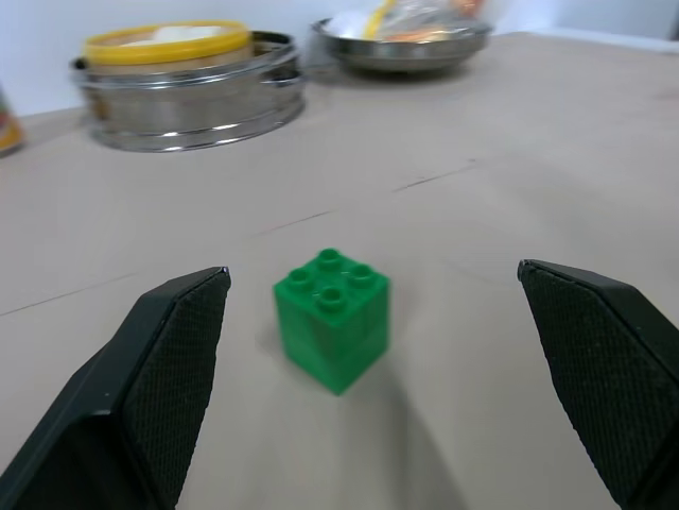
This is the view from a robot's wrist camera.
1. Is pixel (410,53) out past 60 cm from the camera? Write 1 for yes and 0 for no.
0
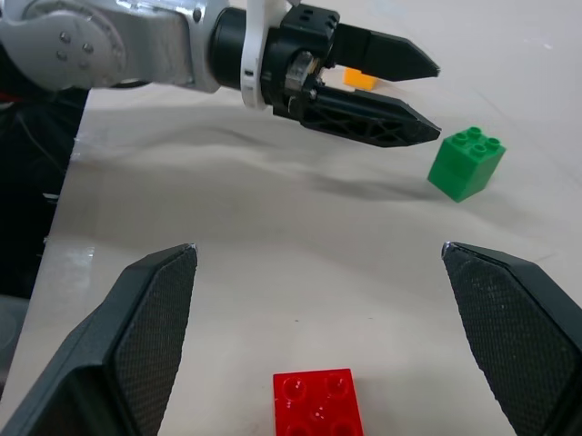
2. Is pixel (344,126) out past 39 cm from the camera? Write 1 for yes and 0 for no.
0
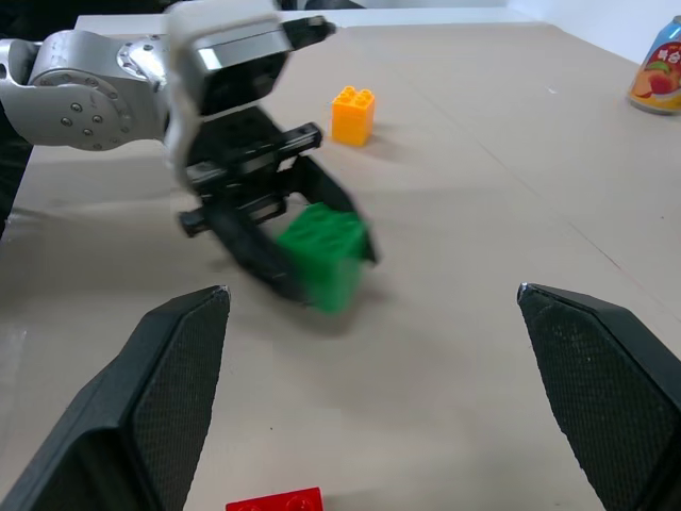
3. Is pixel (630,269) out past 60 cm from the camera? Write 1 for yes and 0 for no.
0
